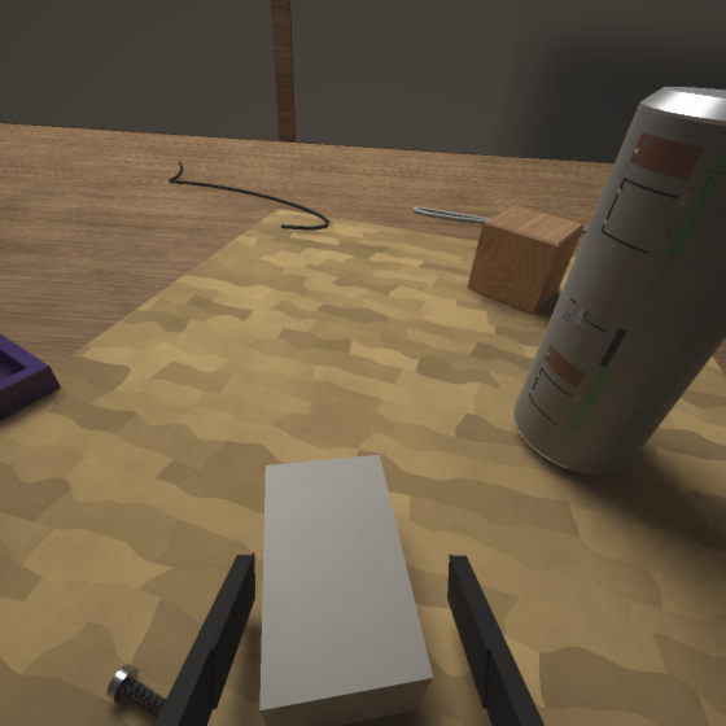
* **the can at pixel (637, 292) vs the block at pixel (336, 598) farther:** The can
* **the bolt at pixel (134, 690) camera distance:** 10.6 cm
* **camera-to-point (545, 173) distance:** 58.6 cm
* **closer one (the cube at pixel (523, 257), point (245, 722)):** Point (245, 722)
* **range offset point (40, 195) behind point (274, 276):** 10.1 cm
